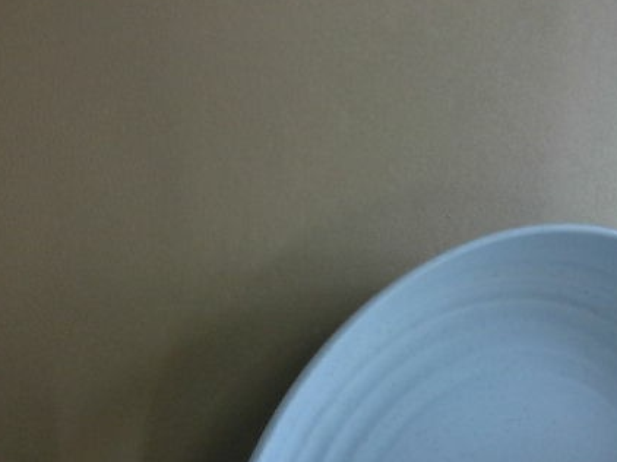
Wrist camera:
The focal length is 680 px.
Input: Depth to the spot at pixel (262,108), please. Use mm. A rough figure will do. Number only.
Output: 204
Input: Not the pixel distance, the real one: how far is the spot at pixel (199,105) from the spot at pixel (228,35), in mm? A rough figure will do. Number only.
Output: 23
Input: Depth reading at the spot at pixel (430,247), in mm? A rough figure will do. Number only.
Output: 220
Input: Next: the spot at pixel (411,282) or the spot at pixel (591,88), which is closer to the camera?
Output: spot at pixel (411,282)
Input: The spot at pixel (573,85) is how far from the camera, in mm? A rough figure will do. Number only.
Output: 249
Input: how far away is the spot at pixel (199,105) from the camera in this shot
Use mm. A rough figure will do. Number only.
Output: 197
